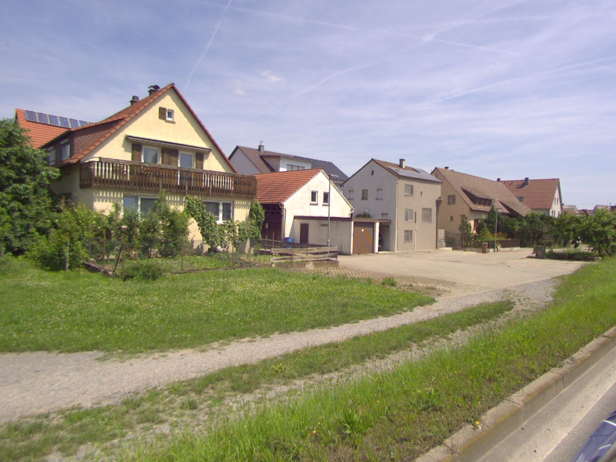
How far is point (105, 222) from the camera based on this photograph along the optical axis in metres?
16.5

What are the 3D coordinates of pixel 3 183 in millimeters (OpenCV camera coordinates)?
(-13816, -2092, 17466)

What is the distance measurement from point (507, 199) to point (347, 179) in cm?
3372

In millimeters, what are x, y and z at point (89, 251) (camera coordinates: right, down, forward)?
(-8220, 731, 14541)

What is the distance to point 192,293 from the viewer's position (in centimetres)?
939

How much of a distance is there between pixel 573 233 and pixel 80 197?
106 ft

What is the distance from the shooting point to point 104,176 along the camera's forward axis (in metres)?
17.6

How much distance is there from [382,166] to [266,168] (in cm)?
1319

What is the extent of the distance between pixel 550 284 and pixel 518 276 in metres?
2.20

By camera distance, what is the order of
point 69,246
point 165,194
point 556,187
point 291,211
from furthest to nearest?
point 556,187, point 291,211, point 165,194, point 69,246

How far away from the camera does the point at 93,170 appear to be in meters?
19.4

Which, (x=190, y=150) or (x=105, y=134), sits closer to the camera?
(x=105, y=134)

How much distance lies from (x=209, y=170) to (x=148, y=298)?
52.7 feet

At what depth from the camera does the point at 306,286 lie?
1081 cm

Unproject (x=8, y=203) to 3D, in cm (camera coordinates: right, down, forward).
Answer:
(-1335, -118, 1713)

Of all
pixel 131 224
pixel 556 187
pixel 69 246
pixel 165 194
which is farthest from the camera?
pixel 556 187

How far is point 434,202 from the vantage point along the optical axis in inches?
1826

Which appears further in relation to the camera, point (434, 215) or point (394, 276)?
point (434, 215)

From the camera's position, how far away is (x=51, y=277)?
464 inches

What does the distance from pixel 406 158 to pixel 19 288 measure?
43.9 m

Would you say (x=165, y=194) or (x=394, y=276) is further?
(x=165, y=194)

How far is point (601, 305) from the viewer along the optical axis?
21.9ft

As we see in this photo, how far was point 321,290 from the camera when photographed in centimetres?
1017
